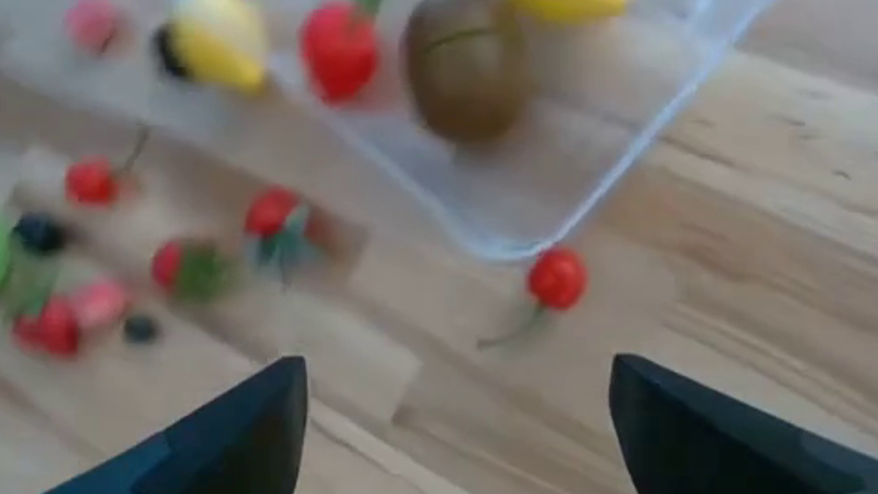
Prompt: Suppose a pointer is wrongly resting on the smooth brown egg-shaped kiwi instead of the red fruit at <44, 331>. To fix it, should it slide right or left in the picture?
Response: left

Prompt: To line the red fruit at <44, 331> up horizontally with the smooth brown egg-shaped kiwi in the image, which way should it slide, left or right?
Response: right

